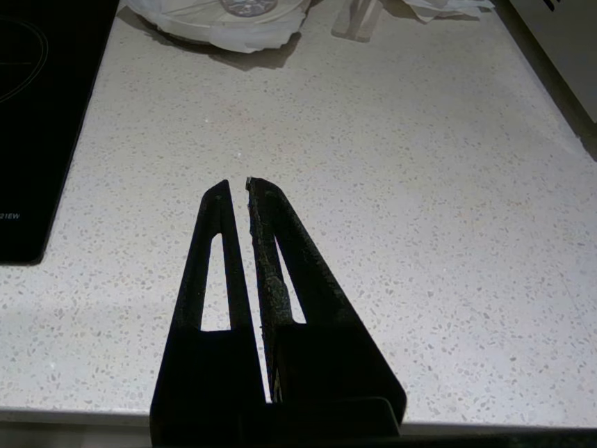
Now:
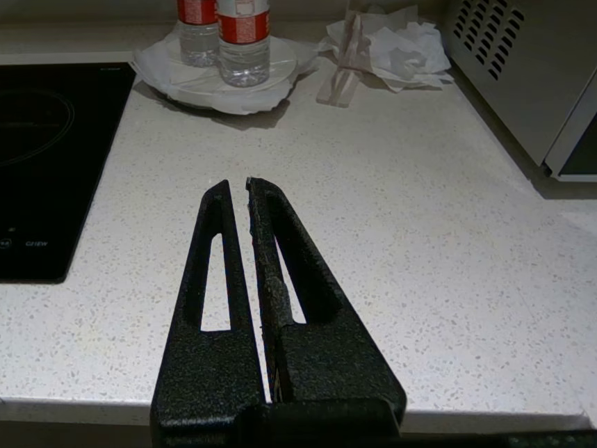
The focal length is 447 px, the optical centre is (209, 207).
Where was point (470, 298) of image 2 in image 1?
[506, 285]
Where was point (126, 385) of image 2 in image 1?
[114, 391]
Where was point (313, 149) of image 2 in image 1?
[328, 96]
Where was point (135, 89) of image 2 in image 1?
[120, 16]
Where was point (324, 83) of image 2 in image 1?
[341, 10]
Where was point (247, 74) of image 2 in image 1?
[251, 0]
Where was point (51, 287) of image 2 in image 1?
[26, 269]
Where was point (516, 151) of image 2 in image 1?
[563, 100]
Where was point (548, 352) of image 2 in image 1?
[593, 353]
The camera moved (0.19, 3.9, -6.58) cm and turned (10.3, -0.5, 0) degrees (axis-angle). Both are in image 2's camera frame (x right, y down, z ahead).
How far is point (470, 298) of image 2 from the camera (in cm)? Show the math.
Same point in image 1: (506, 285)
Lens distortion: small
Without the rotation = (506, 285) rotated by (-10.3, 0.5, 0) degrees = (527, 372)
Disparity in y = 372 - 298 = 74 px
Pixels from centre = 372 - 207 = 165 px
Depth = (focal length * move down - pixels from centre * move ahead) / disparity = (447 * 3.9 - 165 * (-6.58)) / 74 = (1743.3 - (-1085.7)) / 74 = 2829 / 74 = 38.2 cm
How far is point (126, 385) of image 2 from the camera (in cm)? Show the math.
Same point in image 1: (114, 391)
Lens distortion: small
Without the rotation = (114, 391) rotated by (-10.3, 0.5, 0) degrees = (109, 493)
Disparity in y = 493 - 385 = 108 px
Pixels from centre = 493 - 207 = 286 px
Depth = (focal length * move down - pixels from centre * move ahead) / disparity = (447 * 3.9 - 286 * (-6.58)) / 108 = (1743.3 - (-1881.88)) / 108 = 3625.18 / 108 = 33.6 cm
